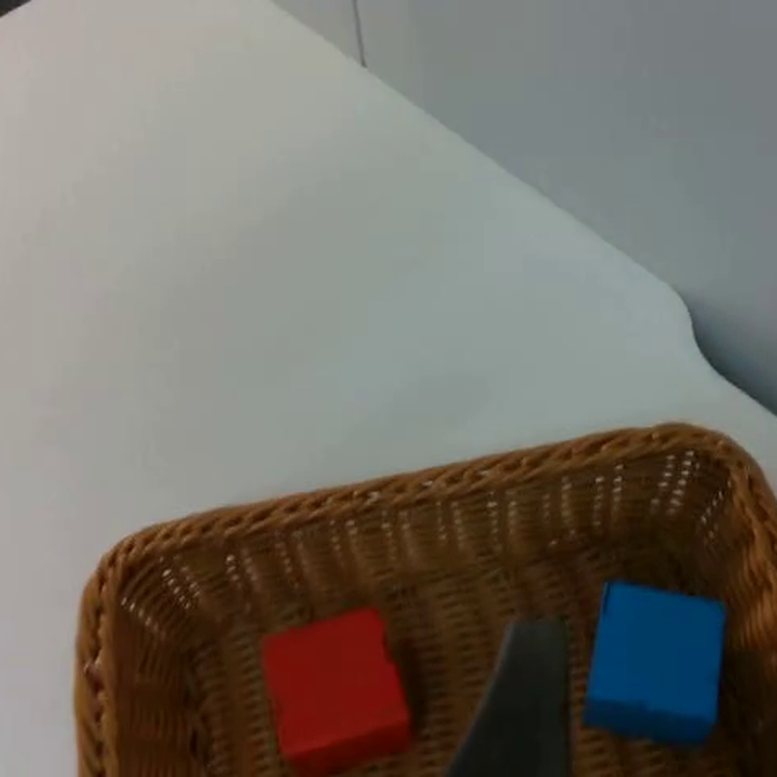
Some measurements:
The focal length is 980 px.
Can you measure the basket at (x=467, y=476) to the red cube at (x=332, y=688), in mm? ~105 millimetres
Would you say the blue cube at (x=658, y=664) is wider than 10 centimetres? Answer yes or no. no
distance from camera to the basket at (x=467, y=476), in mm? ~431 millimetres
